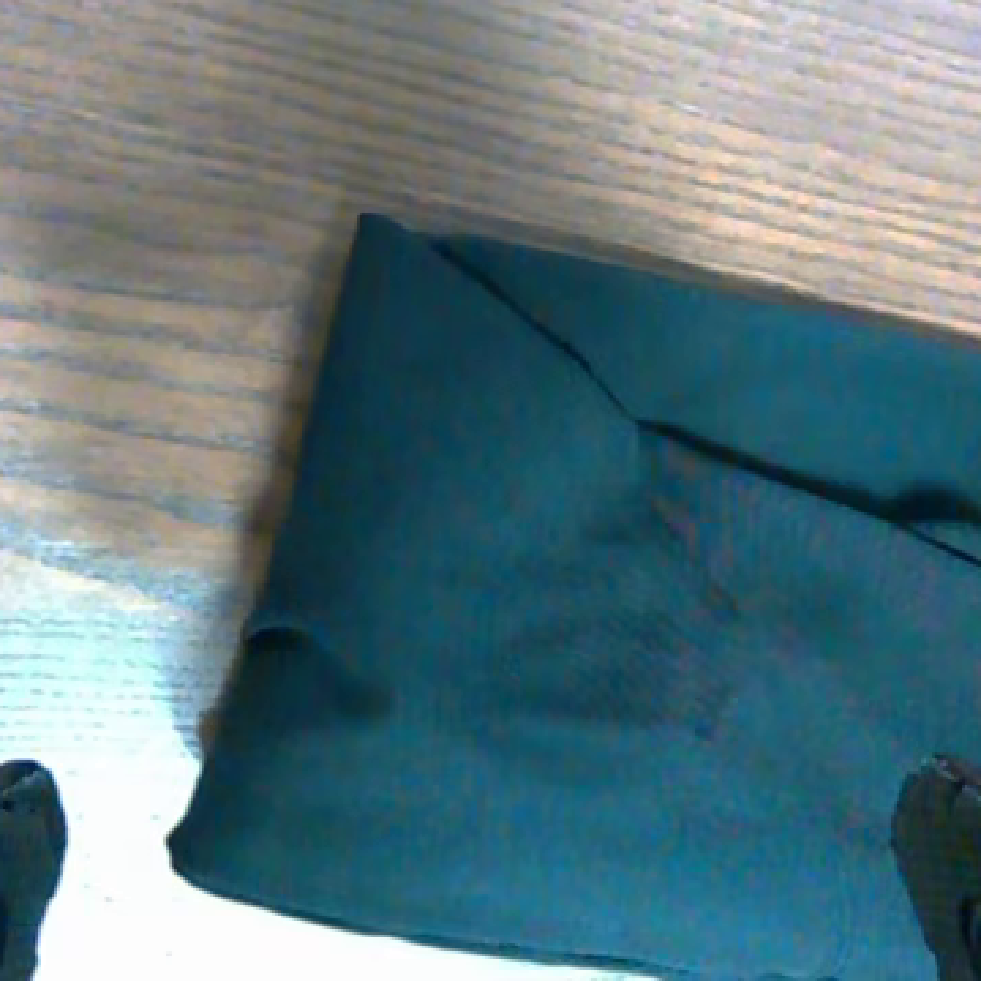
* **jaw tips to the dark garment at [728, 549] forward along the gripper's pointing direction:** 128 mm
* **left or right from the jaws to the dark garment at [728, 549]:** Right
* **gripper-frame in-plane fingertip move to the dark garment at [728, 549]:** Right: 64 mm, down: 42 mm
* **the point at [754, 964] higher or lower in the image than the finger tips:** Lower
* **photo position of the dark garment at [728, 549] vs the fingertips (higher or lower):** Higher
